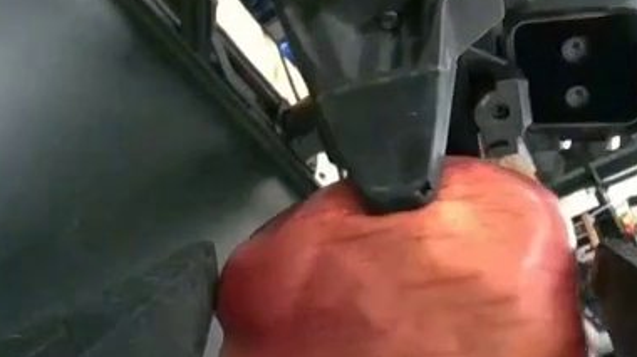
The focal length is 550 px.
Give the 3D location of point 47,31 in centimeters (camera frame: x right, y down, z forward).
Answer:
(-18.3, -10.0, 39.0)

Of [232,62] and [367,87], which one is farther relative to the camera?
[232,62]

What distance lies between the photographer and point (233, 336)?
104 millimetres

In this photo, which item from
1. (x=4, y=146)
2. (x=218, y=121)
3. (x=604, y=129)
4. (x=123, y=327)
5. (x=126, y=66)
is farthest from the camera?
(x=218, y=121)

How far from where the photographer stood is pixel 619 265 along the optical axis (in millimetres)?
94

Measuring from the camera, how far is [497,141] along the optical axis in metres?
0.186

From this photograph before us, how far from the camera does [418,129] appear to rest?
0.102 m

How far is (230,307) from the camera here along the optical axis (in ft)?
0.342

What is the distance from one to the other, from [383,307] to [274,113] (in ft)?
1.591

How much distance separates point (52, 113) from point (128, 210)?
0.077 metres

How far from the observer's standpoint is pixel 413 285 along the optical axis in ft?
0.304

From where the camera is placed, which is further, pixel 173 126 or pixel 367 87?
pixel 173 126

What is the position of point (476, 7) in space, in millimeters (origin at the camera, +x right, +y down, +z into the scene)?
(38, -41, 128)

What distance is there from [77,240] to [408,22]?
0.915 feet

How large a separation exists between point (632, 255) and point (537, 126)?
112mm

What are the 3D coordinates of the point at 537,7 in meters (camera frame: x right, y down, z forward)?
(0.072, -0.056, 0.174)

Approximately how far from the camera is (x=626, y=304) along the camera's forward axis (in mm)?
92

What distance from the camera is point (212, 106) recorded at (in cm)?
51.1

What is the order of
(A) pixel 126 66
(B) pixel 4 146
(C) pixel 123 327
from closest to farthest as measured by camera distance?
1. (C) pixel 123 327
2. (B) pixel 4 146
3. (A) pixel 126 66

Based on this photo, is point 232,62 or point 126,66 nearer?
point 126,66

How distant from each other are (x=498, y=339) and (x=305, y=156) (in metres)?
0.474

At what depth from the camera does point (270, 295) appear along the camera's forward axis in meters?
0.099

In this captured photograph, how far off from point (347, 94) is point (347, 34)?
0.062ft
